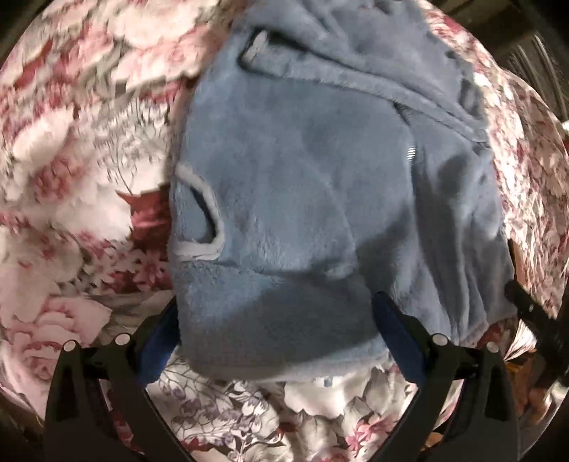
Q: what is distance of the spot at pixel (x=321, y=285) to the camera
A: 0.112m.
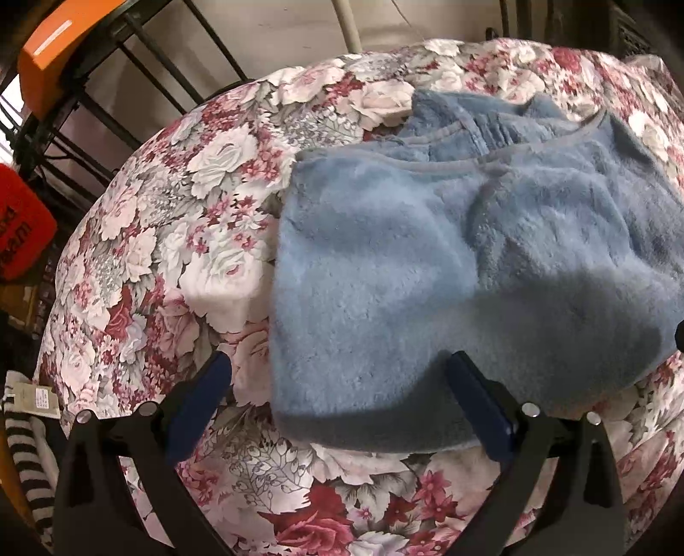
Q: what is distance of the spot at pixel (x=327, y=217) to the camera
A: 0.146m.
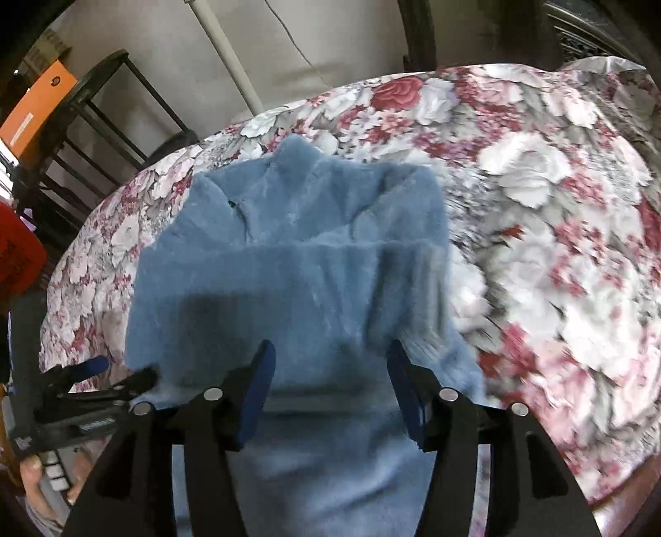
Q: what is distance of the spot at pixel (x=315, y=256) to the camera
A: 0.173m.
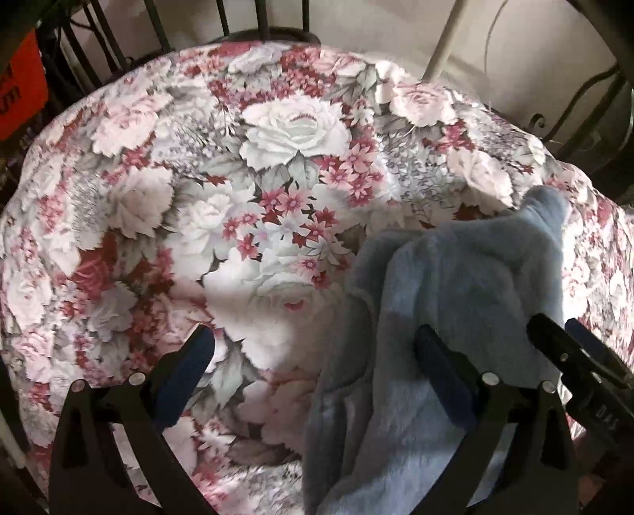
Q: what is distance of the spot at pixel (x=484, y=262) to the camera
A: 0.112m.
